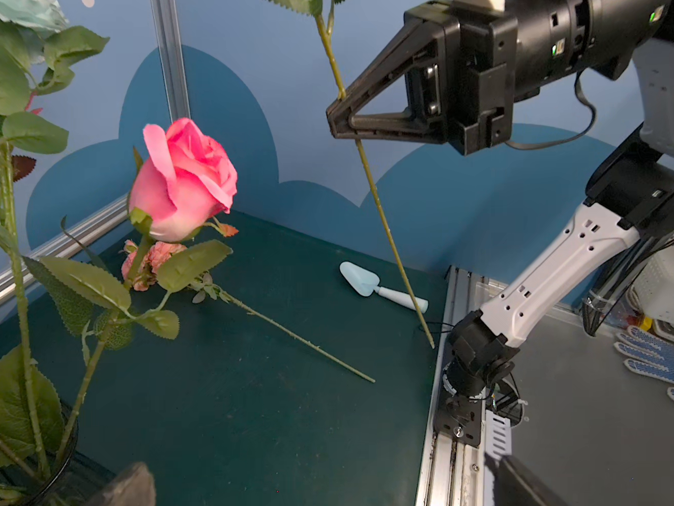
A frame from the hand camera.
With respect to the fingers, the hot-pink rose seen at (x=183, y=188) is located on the left.
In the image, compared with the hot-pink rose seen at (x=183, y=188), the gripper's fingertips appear lower.
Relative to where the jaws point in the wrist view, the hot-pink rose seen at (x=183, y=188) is 4.9 cm up.
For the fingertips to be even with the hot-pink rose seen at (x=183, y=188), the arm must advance 9.4 cm.
